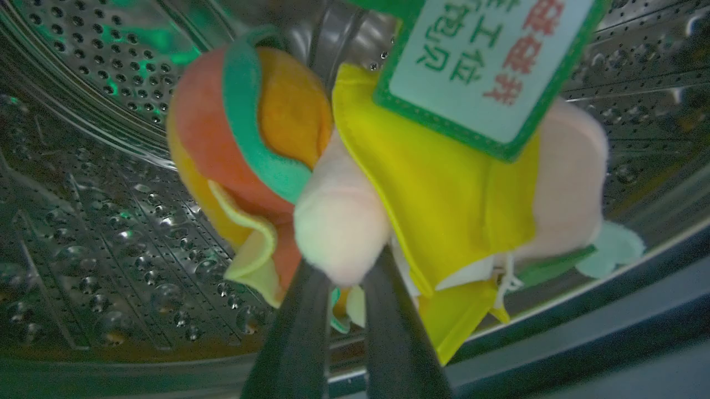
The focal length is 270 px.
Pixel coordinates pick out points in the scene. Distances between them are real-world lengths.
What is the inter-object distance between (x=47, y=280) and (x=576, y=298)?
0.263 m

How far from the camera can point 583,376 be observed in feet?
0.377

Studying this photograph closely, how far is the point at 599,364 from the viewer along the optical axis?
0.112 m

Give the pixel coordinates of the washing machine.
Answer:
(111, 194)

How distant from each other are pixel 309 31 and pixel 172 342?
30.9 cm

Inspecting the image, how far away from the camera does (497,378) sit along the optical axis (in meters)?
0.136

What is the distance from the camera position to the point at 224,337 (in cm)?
16.6

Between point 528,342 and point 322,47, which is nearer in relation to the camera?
point 528,342

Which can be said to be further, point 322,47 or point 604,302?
point 322,47

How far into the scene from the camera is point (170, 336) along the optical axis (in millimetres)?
152

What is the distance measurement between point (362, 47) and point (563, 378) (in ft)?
1.100

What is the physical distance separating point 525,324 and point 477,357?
0.031 meters

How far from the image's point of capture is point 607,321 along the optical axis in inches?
4.55

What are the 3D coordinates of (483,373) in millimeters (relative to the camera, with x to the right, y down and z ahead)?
(70, 96, 140)

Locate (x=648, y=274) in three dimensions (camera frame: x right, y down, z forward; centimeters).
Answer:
(12.9, 3.5, 11.0)

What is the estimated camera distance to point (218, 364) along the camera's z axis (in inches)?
5.94

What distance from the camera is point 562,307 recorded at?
0.131 metres
